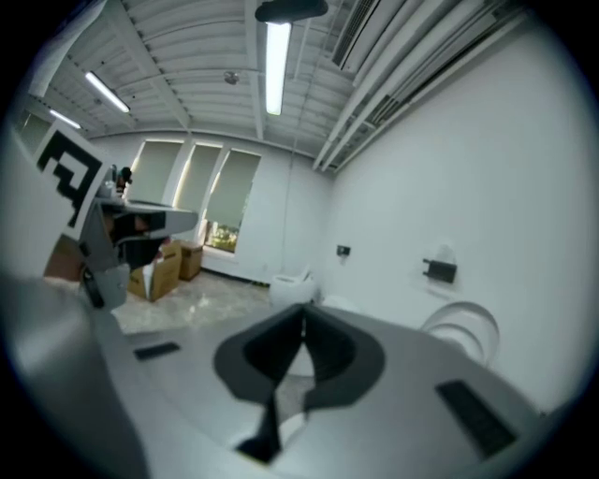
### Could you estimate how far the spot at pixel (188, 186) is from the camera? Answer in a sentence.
Its depth is about 225 cm.

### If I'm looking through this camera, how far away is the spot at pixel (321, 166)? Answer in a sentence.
I'd estimate 265 cm.

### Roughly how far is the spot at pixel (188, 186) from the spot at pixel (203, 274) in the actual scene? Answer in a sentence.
My estimate is 175 cm.

